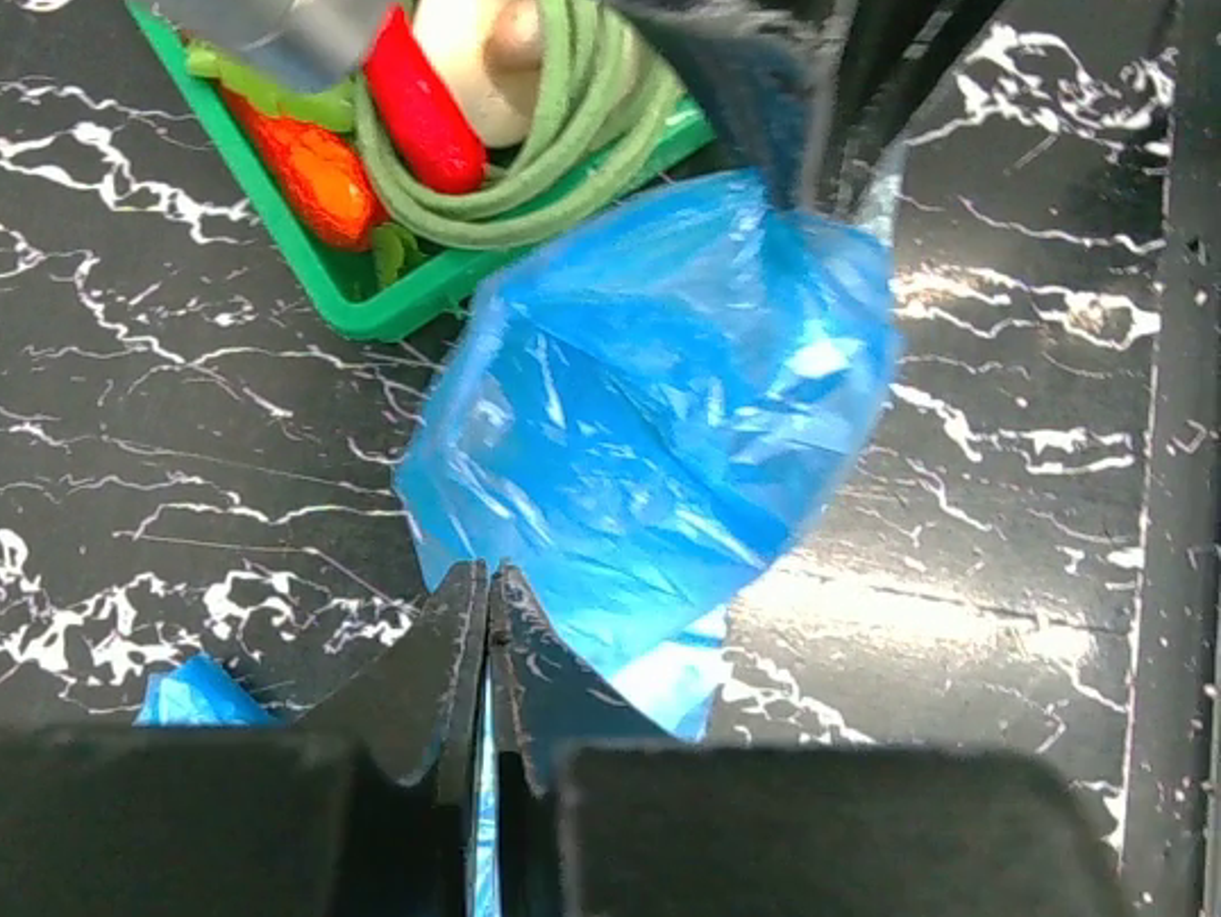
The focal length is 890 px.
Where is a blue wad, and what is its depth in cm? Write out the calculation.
Pixel: (659, 396)
Opposite edges: (472, 315), (818, 510)
Size in pixels = sqrt((818 - 472)^2 + (510 - 315)^2) = 397 px
Real size ≈ 8.2 cm
Depth = focal length * real size / size in pixels = 890 * 8.2 / 397 = 18.4 cm
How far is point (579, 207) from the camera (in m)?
0.332
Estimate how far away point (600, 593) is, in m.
0.175
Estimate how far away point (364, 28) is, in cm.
7.9
